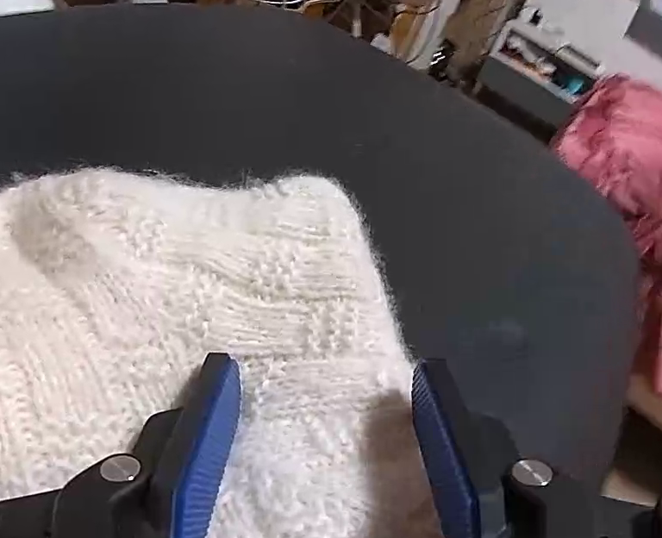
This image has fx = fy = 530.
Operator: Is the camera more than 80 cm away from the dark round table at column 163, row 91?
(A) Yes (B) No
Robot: (B)
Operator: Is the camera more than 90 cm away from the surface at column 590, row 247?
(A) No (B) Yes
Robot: (A)
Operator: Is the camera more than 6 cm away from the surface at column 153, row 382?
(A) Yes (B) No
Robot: (A)
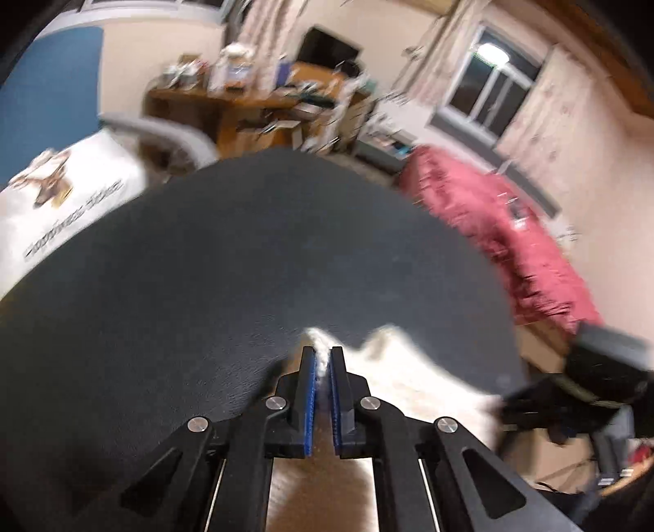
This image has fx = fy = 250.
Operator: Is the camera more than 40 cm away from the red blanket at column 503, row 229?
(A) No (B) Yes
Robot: (B)
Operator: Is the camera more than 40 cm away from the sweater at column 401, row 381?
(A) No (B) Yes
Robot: (A)
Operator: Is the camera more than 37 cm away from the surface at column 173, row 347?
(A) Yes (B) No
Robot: (B)
